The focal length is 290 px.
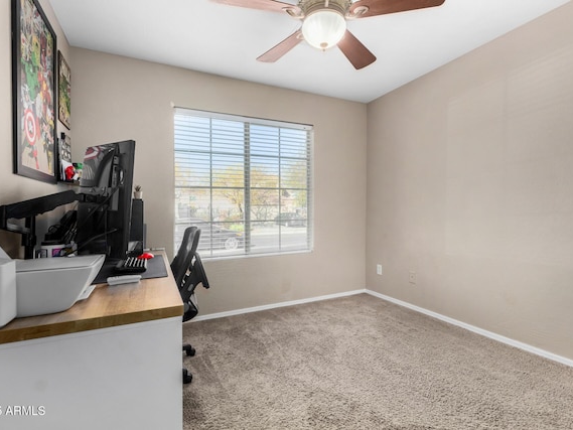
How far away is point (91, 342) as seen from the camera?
874mm

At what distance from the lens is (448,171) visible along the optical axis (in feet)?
9.11

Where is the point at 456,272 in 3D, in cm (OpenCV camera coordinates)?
(165, 55, 272)

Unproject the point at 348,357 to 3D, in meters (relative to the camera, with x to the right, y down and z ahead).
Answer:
(0.48, 1.08, 2.17)

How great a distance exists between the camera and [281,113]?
3320 mm

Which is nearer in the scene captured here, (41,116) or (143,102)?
(41,116)

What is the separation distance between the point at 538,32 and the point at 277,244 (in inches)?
115

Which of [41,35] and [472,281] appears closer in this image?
[41,35]

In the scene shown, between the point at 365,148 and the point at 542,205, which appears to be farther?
the point at 365,148

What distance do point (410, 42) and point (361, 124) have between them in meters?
1.43

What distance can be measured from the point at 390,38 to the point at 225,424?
2917mm

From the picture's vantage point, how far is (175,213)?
289cm

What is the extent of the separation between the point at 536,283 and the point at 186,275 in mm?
2619

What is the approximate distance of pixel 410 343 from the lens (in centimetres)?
237

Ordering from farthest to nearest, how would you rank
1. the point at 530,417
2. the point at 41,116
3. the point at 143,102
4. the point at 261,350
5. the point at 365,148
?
the point at 365,148 → the point at 143,102 → the point at 261,350 → the point at 41,116 → the point at 530,417

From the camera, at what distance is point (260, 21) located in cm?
214

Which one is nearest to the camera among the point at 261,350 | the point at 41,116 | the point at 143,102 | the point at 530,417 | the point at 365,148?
the point at 530,417

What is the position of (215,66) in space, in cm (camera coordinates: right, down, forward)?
(-69, -144, 284)

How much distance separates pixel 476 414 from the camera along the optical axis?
1.54 m

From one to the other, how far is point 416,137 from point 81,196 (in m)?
3.05

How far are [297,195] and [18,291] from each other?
282 centimetres

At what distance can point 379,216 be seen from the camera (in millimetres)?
3630

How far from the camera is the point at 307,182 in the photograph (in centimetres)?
353
